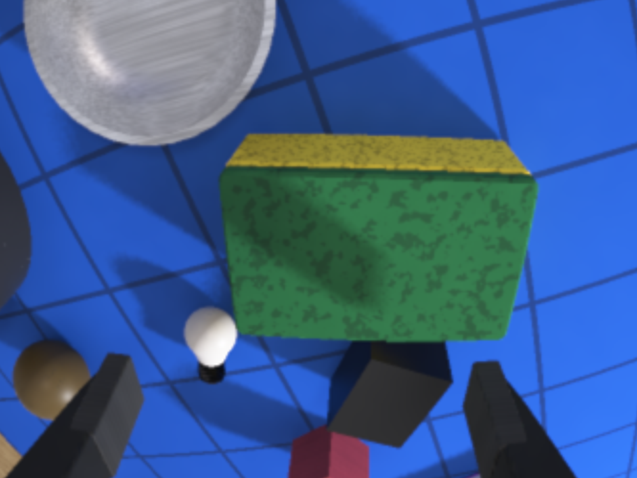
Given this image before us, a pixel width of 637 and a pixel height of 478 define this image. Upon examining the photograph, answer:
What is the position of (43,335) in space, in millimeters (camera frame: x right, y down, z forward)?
(-141, 52, 225)

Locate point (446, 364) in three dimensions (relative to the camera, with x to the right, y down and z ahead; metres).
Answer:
(0.049, 0.049, 0.183)

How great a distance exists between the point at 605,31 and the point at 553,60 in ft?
0.072

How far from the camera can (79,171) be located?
0.580 ft

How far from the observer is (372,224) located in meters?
0.137

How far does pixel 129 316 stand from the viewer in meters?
0.211

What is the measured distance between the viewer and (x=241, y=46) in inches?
5.53

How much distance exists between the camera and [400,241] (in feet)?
0.455

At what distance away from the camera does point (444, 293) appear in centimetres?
14.7

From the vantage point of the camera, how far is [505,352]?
0.672 ft

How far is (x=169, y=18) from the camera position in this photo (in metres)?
0.142
